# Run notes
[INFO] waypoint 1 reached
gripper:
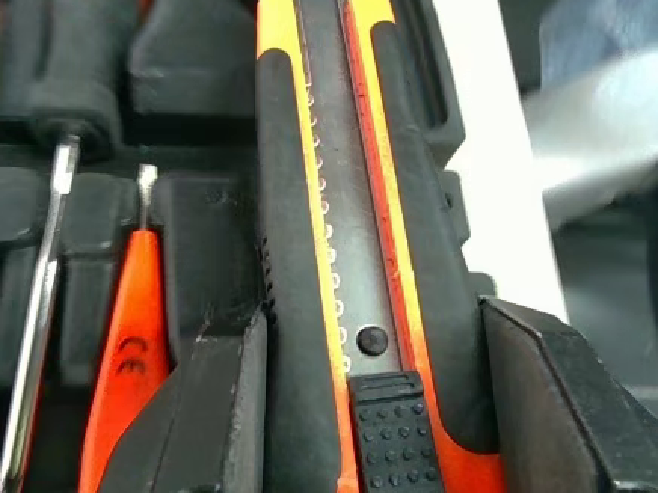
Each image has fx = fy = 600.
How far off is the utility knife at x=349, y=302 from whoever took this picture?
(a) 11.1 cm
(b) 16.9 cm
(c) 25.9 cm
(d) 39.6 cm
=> (a) 11.1 cm
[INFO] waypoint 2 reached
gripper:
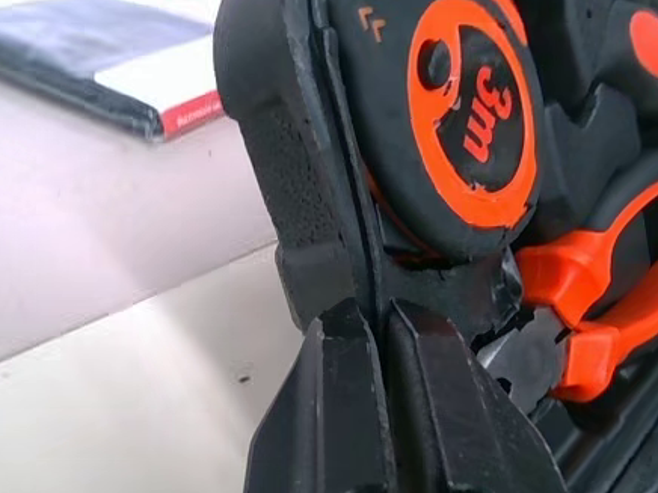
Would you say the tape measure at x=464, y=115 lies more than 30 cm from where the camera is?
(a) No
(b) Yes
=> (a) No
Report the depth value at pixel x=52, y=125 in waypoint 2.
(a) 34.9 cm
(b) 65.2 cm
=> (a) 34.9 cm
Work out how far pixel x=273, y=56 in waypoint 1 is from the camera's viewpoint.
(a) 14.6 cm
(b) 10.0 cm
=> (a) 14.6 cm
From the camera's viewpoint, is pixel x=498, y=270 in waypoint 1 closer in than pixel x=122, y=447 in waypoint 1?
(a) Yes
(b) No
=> (b) No
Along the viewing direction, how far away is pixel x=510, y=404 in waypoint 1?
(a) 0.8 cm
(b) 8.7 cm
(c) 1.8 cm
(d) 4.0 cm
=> (b) 8.7 cm
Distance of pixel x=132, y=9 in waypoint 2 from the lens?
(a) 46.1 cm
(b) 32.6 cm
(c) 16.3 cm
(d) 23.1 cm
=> (a) 46.1 cm
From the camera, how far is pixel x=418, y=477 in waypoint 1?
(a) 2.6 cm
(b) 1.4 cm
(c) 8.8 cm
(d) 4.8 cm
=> (c) 8.8 cm
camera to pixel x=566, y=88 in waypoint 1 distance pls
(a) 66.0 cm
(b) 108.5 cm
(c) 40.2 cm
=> (c) 40.2 cm
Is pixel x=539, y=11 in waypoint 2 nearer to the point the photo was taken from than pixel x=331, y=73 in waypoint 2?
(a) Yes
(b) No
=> (b) No
